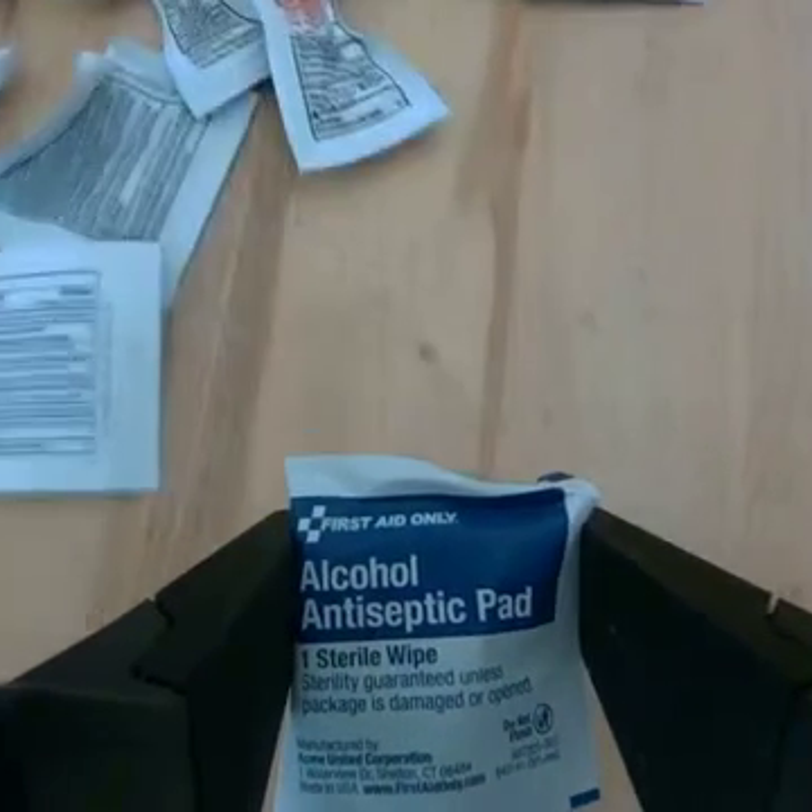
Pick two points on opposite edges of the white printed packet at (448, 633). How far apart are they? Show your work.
Physical size ≈ 3.6 cm
Endpoints: (298, 633), (576, 633)
Apparent size = 576 − 298 = 278 px
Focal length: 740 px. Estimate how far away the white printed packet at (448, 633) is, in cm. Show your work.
Distance from the camera = focal length × physical size / apparent size = 740 × 3.6 / 278 = 9.6 cm
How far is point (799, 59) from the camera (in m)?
0.147
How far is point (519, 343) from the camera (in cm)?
14.1
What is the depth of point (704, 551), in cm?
13.1
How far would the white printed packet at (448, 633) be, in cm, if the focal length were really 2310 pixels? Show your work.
Distance from the camera = focal length × physical size / apparent size = 2310 × 3.6 / 278 = 29.9 cm
